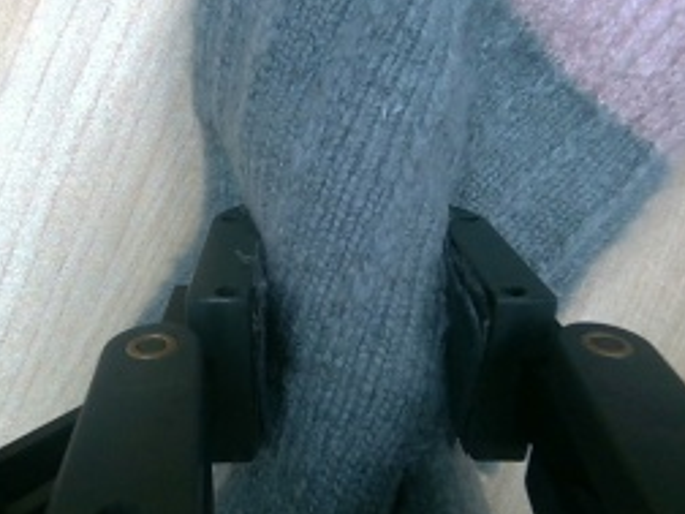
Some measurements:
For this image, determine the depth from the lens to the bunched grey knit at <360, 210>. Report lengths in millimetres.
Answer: around 84 mm
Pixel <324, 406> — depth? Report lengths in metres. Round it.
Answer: around 0.09 m
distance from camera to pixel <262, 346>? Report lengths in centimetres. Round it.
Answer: around 8 cm
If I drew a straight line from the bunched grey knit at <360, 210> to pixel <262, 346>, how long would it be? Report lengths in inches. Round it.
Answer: around 1 in
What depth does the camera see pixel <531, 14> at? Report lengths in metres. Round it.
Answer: around 0.11 m
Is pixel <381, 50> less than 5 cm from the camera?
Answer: no
